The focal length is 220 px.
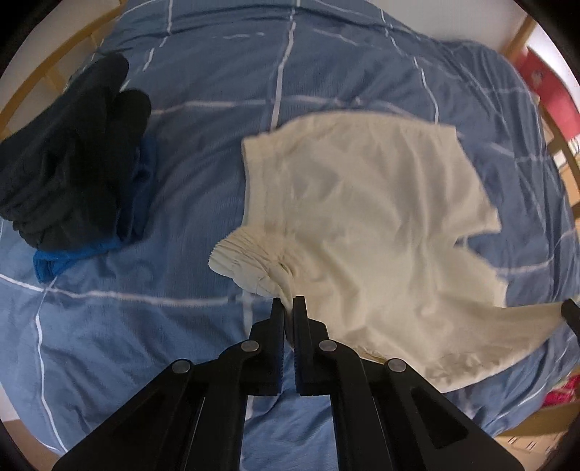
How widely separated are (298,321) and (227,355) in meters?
0.038

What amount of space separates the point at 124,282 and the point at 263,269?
0.586 feet

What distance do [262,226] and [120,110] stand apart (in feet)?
0.646

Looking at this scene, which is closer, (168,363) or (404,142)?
(168,363)

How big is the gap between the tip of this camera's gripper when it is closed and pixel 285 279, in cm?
1.5

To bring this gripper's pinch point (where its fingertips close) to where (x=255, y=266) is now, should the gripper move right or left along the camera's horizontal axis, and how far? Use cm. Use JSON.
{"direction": "left", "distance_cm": 1.9}

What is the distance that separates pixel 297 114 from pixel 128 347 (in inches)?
14.25

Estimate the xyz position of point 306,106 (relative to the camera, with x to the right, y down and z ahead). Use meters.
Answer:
(0.026, -0.203, 0.279)

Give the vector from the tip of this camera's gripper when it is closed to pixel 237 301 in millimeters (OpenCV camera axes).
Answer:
(-49, 19, 76)

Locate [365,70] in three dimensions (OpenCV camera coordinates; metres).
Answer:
(0.140, -0.317, 0.294)

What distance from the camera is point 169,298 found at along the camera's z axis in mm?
199

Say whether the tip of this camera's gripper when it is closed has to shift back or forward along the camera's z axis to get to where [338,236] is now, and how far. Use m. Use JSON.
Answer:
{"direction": "forward", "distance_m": 0.088}

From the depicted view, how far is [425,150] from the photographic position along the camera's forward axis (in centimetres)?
27.9

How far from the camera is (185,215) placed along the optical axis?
0.740 feet

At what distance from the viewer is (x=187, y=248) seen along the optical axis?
215 mm

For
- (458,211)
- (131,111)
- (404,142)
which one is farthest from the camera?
(404,142)

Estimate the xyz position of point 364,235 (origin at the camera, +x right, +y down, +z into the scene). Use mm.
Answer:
(79, -11, 222)

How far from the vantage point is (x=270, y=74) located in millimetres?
283

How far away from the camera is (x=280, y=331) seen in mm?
92

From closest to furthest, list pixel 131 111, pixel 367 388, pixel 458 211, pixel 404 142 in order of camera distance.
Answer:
pixel 367 388, pixel 131 111, pixel 458 211, pixel 404 142

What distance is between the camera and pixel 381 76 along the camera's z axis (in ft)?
0.985

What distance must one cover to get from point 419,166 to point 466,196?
0.095 m

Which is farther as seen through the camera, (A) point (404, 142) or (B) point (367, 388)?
(A) point (404, 142)

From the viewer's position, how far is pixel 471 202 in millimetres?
257

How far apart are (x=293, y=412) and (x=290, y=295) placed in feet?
0.474

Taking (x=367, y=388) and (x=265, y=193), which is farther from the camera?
(x=265, y=193)

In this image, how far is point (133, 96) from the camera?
16.2 centimetres
